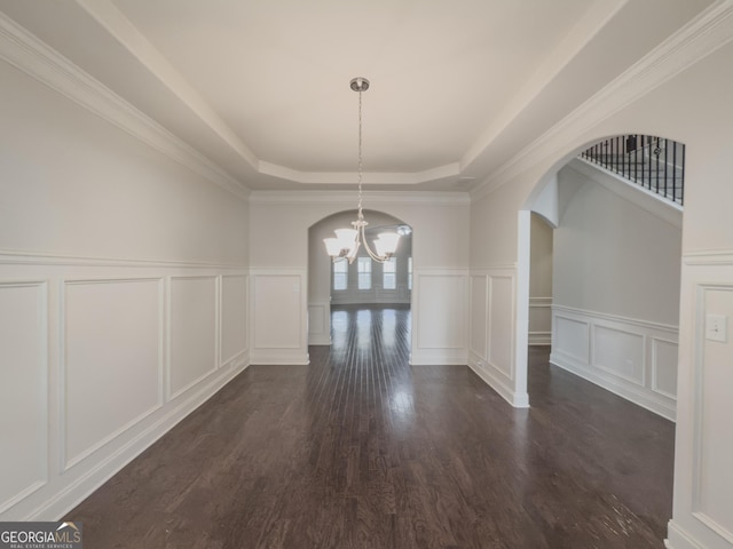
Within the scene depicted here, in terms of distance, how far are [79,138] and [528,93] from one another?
3.06m

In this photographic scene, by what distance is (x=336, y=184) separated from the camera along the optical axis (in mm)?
4645

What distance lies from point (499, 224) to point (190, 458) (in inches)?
156

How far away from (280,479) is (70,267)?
194 centimetres

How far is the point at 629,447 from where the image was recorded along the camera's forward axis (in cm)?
273

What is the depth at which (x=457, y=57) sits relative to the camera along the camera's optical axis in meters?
2.11

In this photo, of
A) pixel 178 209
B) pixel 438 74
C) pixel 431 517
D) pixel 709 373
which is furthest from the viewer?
pixel 178 209

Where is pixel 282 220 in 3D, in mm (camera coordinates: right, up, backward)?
(-1322, 855, -5109)

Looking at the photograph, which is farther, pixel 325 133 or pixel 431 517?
pixel 325 133

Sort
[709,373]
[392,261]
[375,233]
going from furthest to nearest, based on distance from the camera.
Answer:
[392,261] → [375,233] → [709,373]

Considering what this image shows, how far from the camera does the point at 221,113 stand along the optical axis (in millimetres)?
2875

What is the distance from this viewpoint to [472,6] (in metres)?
1.69

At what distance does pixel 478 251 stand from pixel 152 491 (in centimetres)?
440

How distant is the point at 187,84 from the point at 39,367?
2.07 m

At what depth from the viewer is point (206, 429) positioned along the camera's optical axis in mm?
3023

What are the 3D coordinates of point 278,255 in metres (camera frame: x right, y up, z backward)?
(-1.38, 0.30, -5.12)

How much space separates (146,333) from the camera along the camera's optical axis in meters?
2.69

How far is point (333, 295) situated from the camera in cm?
1348

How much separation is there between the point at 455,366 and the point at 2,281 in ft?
15.9

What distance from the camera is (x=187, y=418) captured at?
325 cm

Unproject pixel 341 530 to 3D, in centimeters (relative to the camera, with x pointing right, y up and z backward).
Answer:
(-14, -145, -185)

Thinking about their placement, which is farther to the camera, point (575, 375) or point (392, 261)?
point (392, 261)

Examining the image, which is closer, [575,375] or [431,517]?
[431,517]
